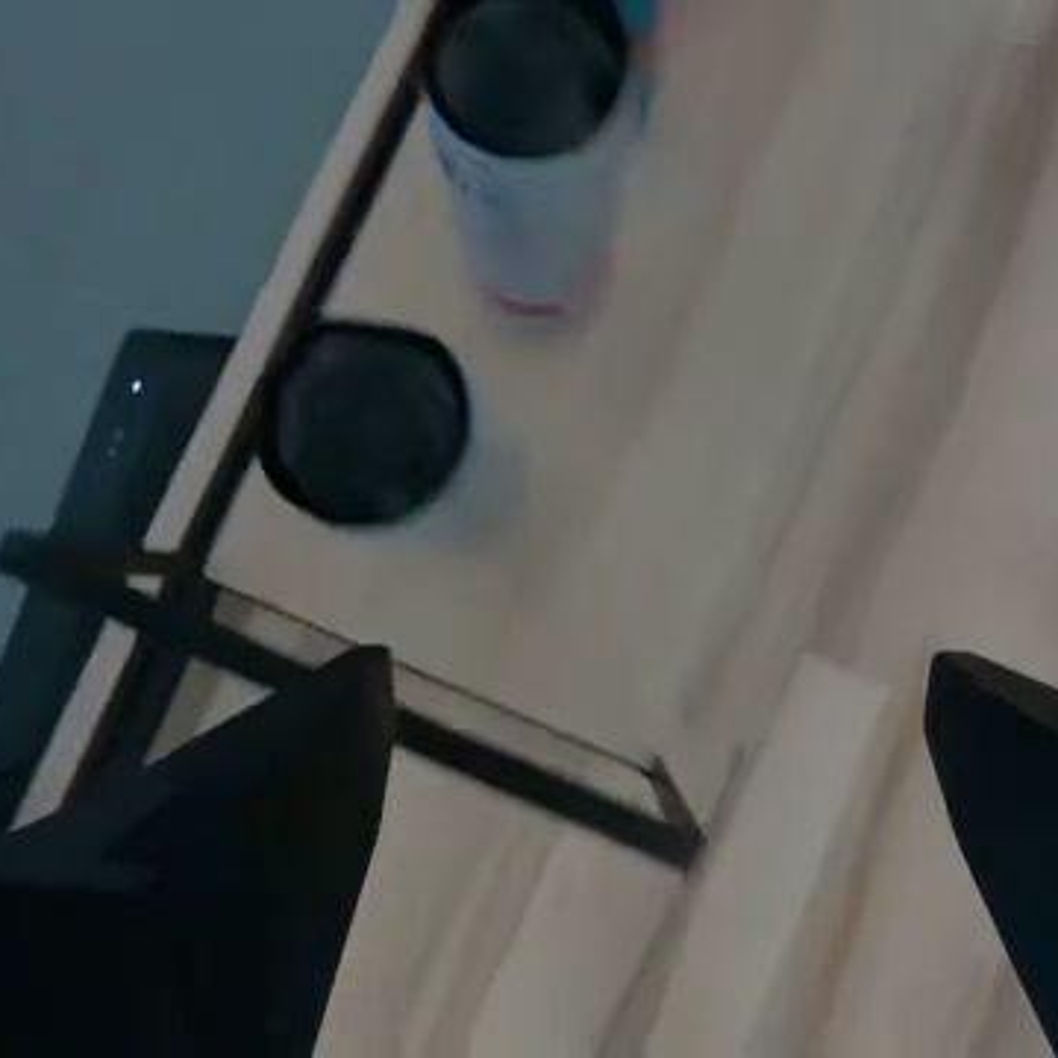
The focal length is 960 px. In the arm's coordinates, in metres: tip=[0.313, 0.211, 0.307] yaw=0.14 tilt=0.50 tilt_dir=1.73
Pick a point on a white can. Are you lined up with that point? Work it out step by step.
White can: at (530, 195)
Where the gripper would land: (637, 688)
Offset right in the image ≈ -0.031 m
Offset up in the image ≈ 0.133 m
Image right, in the arm's axes = (cos(yaw), sin(yaw)) = (cos(0.14), sin(0.14)) = (0.990, 0.140)
Image up, in the arm's axes = (-sin(yaw), cos(yaw)) = (-0.140, 0.990)
Move = offset right * image right + offset up * image up = -0.031 * (0.990, 0.140) + 0.133 * (-0.140, 0.990) = (-0.049, 0.127) m
New position = tip + move = (0.313, 0.211) + (-0.049, 0.127) = (0.264, 0.338) m
Distance to move = sqrt((-0.049)^2 + 0.127^2) = 0.136 m
Lined up (within 0.02 m)? 0.136 >= 0.02, so no
